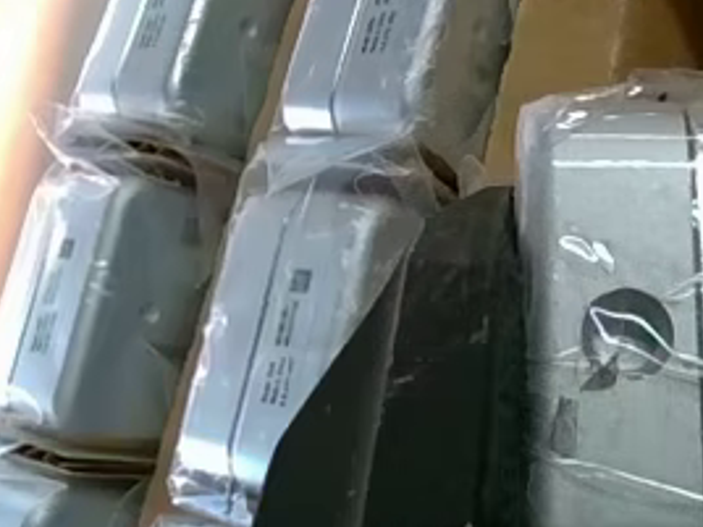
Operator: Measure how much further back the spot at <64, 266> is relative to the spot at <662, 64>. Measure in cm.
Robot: 2 cm
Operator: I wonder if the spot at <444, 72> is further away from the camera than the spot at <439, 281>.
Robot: yep
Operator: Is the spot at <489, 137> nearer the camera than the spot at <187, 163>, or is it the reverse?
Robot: the spot at <489, 137>
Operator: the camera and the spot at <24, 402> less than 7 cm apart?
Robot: nope
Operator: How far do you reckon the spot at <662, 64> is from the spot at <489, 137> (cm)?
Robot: 3 cm
